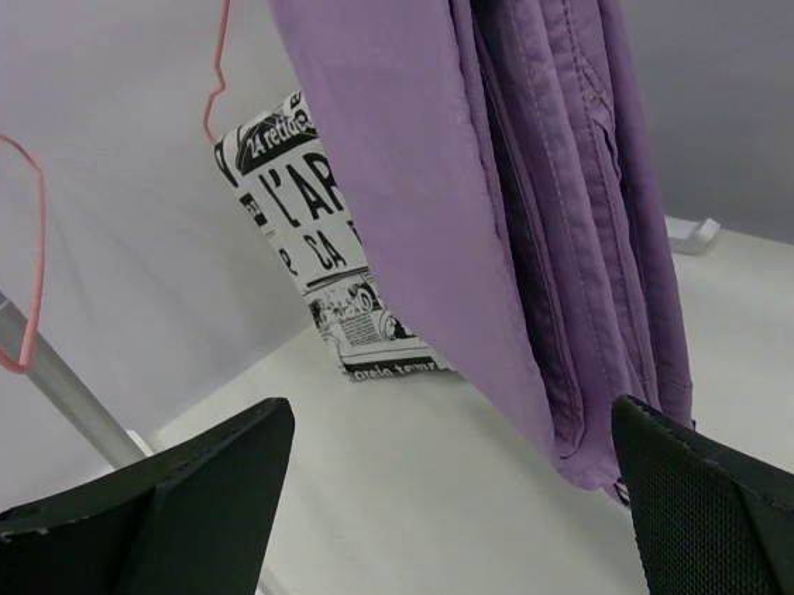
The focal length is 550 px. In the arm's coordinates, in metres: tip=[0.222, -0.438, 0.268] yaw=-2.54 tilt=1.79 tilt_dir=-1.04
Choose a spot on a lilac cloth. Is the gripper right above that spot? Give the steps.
Lilac cloth: at (549, 212)
Going straight down, the gripper lands: below the picture
Offset right in the picture ≈ 0.040 m
Offset up in the picture ≈ 0.048 m
Picture right, in the arm's axes = (cos(yaw), sin(yaw)) = (cos(-2.54), sin(-2.54)) = (-0.824, -0.566)
Picture up, in the arm's axes = (-sin(yaw), cos(yaw)) = (0.566, -0.824)
Move = offset right × picture right + offset up × picture up = 0.040 × (-0.824, -0.566) + 0.048 × (0.566, -0.824) = (-0.006, -0.062) m
New position = tip + move = (0.222, -0.438) + (-0.006, -0.062) = (0.216, -0.500) m
Length of the move = √((-0.006)² + (-0.062)²) = 0.062 m
Lined up (within 0.02 m)? 0.062 ≥ 0.02, so no
